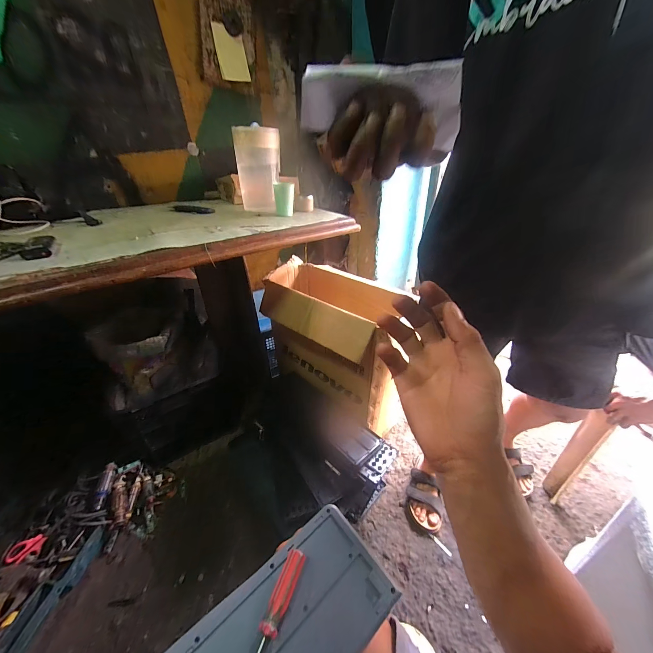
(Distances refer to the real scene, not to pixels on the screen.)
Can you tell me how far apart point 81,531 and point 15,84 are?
1.133 m

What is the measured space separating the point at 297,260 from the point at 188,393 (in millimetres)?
604

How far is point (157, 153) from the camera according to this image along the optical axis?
960mm

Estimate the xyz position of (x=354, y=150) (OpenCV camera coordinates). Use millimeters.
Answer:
(21, -131, 210)

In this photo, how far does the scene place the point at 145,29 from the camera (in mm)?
805

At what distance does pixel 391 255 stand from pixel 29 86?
120.9cm

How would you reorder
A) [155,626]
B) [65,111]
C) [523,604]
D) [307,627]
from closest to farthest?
1. [523,604]
2. [307,627]
3. [155,626]
4. [65,111]

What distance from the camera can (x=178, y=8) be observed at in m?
0.811

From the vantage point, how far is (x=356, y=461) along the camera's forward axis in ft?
2.542

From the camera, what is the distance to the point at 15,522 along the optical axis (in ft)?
2.522

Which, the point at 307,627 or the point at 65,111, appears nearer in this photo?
the point at 307,627

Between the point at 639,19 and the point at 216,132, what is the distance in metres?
1.116

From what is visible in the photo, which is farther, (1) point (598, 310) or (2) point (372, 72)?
(1) point (598, 310)

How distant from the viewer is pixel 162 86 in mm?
888

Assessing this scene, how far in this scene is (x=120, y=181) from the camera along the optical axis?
36.56 inches

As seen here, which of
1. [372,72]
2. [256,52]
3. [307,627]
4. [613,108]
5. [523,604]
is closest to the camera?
[372,72]

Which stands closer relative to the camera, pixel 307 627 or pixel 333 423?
pixel 307 627

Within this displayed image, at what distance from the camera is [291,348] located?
105.7cm

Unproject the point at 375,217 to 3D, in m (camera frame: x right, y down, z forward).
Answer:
(0.215, -0.476, 1.232)

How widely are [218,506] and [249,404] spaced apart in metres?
0.331

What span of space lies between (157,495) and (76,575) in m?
0.218

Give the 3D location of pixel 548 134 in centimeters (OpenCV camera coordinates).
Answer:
(27.0, -23.4, 34.5)

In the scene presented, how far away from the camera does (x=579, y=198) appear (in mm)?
348
